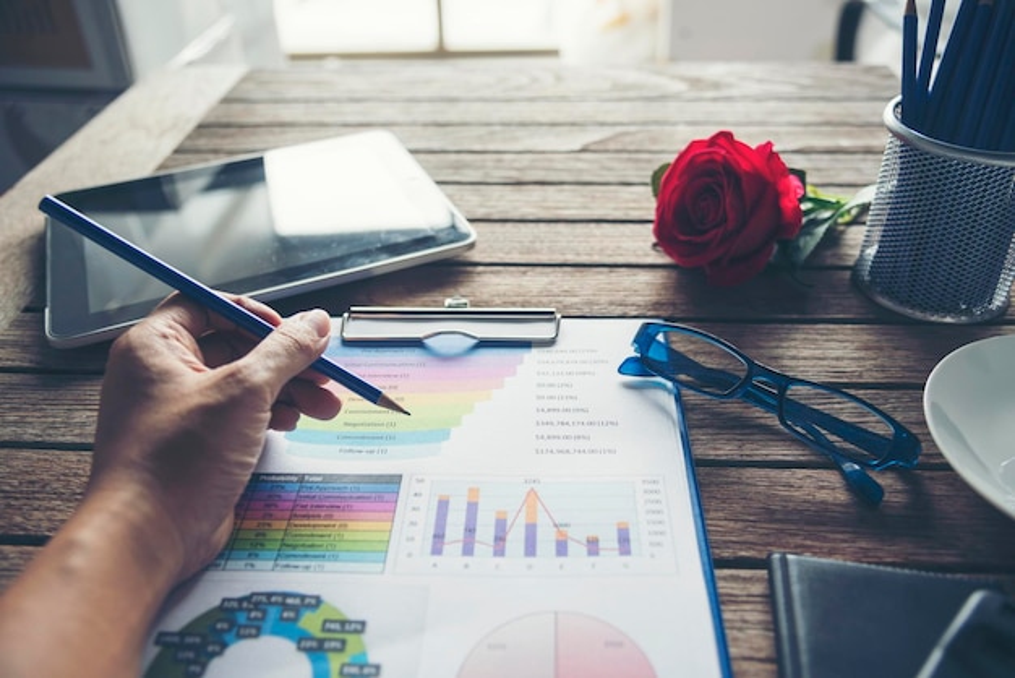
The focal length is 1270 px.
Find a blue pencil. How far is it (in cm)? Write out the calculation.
Location: (201, 296)
Opposite edges: (42, 201), (406, 412)
Apparent span = sqrt((406 - 42)**2 + (412 - 201)**2) = 421 px
Real span ~ 18.2 cm
Depth = focal length * real span / apparent span = 1270 * 18.2 / 421 = 54.9 cm
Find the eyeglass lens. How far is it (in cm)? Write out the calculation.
Location: (837, 422)
Opposite edges: (783, 398), (890, 448)
Apparent span = sqrt((890 - 783)**2 + (448 - 398)**2) = 118 px
Real span ~ 5.1 cm
Depth = focal length * real span / apparent span = 1270 * 5.1 / 118 = 54.9 cm
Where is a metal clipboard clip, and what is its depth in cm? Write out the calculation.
Location: (449, 325)
Opposite edges: (342, 325), (558, 325)
Apparent span = 558 - 342 = 216 px
Real span ~ 10.4 cm
Depth = focal length * real span / apparent span = 1270 * 10.4 / 216 = 61.1 cm
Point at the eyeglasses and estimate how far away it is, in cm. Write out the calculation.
Location: (779, 398)
Opposite edges: (636, 336), (915, 463)
Apparent span = sqrt((915 - 636)**2 + (463 - 336)**2) = 307 px
Real span ~ 13.6 cm
Depth = focal length * real span / apparent span = 1270 * 13.6 / 307 = 56.3 cm
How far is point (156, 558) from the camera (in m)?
0.47
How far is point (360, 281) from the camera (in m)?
0.66
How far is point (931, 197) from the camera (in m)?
0.58
